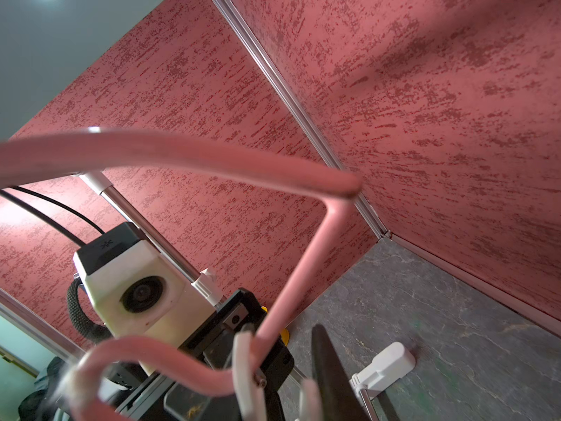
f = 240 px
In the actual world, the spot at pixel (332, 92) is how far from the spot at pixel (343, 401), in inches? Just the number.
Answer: 21.0
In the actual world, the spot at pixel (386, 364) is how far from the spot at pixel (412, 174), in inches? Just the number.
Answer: 13.9
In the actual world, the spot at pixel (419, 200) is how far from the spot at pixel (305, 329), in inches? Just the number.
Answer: 19.7
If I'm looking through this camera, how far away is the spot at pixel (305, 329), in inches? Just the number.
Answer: 29.9
